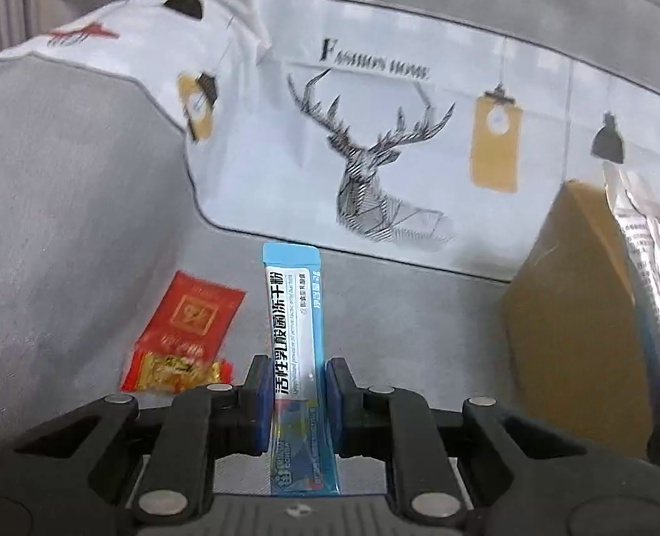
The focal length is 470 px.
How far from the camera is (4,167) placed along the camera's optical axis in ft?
0.587

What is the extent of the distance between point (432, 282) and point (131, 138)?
27.8 cm

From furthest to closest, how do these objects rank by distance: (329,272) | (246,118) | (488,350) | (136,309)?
(246,118), (329,272), (488,350), (136,309)

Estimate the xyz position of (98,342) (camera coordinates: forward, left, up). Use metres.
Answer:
(0.232, 0.127, -0.042)

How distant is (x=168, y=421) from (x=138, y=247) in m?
0.215

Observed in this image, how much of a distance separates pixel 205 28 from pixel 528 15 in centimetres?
38.7

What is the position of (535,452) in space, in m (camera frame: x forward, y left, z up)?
(0.078, -0.040, -0.035)

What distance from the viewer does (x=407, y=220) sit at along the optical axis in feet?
1.518

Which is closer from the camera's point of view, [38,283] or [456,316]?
[38,283]

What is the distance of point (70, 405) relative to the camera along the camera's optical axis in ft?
0.670

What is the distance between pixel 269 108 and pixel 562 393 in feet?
1.339

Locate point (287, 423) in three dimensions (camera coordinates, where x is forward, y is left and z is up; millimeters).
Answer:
(147, 14, -51)

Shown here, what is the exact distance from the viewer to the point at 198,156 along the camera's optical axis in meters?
0.362

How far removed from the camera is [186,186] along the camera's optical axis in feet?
1.137

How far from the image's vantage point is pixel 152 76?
305 mm

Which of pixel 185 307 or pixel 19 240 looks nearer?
pixel 19 240

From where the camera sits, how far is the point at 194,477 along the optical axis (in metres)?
0.065

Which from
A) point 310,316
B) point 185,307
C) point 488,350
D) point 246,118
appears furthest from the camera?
point 246,118

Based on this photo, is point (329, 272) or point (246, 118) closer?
point (329, 272)

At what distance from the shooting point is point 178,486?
63mm

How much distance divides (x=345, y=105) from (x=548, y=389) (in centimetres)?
36.0

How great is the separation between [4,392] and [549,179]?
0.561 meters

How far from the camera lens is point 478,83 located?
499mm
